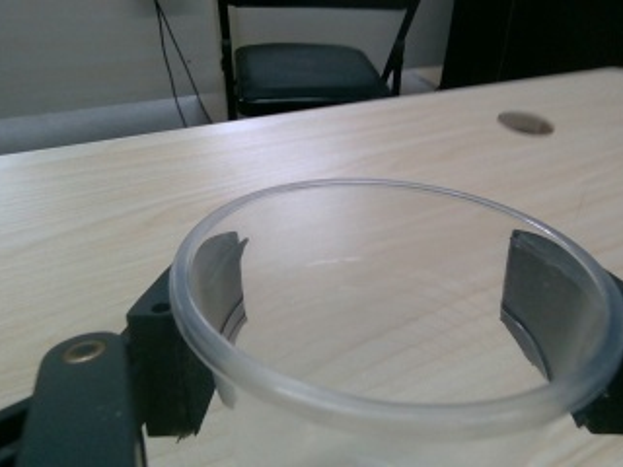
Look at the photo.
What's the range from the camera to point 565,320? Report lengths in m. Round it. Leave out the unit.

0.09

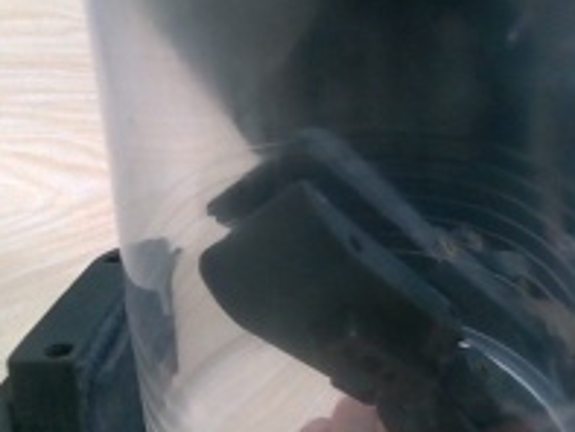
What's the range from the camera to point 106,331? Report lengths in m. Round it. Leave out the unit.

0.08

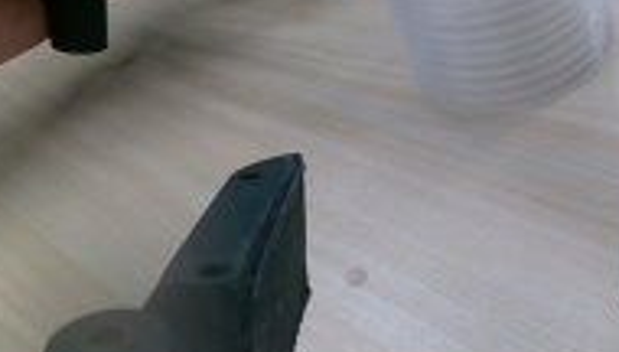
What's the range from the camera to point 314,174? Report lengths in m. Round it. Leave out the unit.

0.23

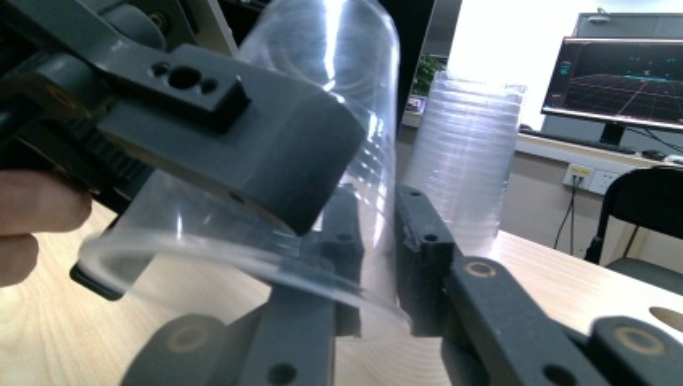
What's the range from the camera to point 554,97? Report lengths in m. Round it. Leave out the unit.

1.68

